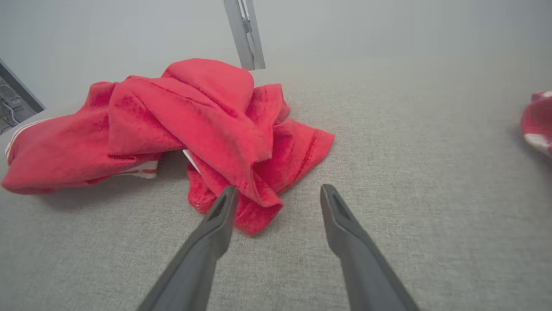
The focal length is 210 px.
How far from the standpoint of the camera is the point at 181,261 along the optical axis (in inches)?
2.56

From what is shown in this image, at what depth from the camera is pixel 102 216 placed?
172 mm

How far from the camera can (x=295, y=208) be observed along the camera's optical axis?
0.143 meters

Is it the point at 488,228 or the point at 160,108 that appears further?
the point at 160,108

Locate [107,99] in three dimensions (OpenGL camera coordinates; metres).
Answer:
(-0.146, 0.064, -0.182)

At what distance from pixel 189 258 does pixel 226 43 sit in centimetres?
68.8

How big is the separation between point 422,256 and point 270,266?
0.272ft

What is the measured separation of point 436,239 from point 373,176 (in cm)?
5.2

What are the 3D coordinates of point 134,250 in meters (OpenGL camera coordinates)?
(-0.097, -0.054, -0.146)

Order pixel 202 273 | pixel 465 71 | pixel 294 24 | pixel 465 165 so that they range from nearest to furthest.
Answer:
pixel 202 273 → pixel 465 165 → pixel 465 71 → pixel 294 24

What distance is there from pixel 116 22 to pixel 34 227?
708 mm

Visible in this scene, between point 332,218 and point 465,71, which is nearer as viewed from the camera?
point 332,218

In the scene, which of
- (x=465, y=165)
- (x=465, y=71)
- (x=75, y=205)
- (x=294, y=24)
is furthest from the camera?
(x=294, y=24)

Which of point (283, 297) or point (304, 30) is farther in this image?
point (304, 30)

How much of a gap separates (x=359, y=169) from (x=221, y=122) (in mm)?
102

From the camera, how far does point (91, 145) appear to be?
15.8 cm

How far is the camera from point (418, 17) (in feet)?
1.609

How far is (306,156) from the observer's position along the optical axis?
6.29 inches

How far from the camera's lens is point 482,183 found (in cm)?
13.4

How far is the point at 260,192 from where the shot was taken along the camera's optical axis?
12.4cm

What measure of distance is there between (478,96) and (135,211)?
1.077ft

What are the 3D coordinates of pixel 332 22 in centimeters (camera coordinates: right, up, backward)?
(14.7, 38.4, -53.6)

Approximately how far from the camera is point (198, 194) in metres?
0.145
